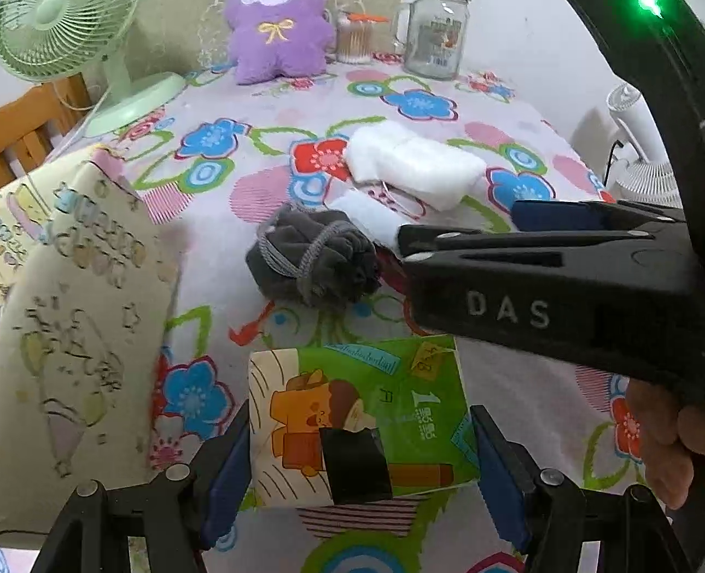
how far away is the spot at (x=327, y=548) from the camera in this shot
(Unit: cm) It's about 10.6 centimetres away.
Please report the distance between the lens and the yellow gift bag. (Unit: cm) It's roughly 8.9 centimetres from the lens.
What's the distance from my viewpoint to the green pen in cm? I don't see a green pen.
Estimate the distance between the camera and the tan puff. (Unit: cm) I can't see the tan puff here.
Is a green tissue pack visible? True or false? True.
